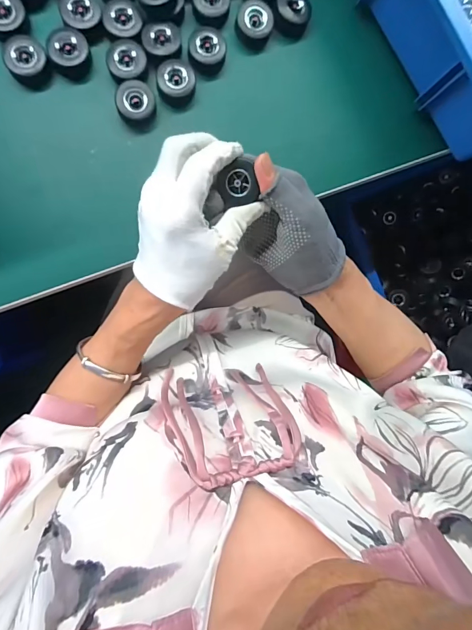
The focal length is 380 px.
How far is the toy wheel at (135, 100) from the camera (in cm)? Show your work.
Edges: (135, 79), (135, 125)
True size ~ 4.5 cm
Apparent size = 125 - 79 = 46 px
Distance from the camera = focal length * true size / apparent size = 380 * 4.5 / 46 = 37.2 cm
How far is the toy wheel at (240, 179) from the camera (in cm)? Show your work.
Edges: (236, 157), (249, 204)
True size ~ 4.0 cm
Apparent size = sqrt((249 - 236)**2 + (204 - 157)**2) = 49 px
Distance from the camera = focal length * true size / apparent size = 380 * 4.0 / 49 = 31.0 cm
